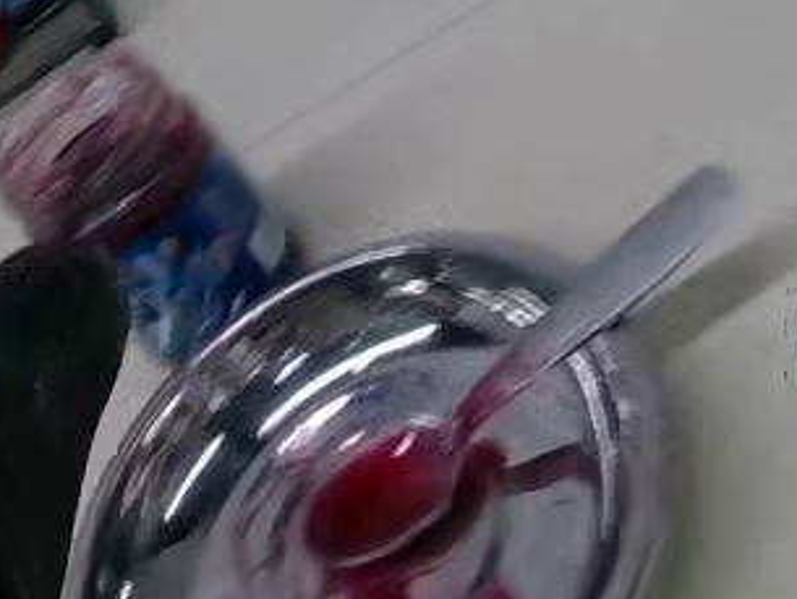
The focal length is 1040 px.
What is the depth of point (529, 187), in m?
0.296
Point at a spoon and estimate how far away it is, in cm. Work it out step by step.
Location: (388, 493)
Opposite edges: (318, 556), (733, 192)
Apparent size = √((733 - 318)² + (556 - 192)²) = 552 px
True size ≈ 12.9 cm
Distance from the camera = focal length × true size / apparent size = 1040 × 12.9 / 552 = 24.3 cm
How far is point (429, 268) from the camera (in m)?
0.260
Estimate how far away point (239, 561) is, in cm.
25.7
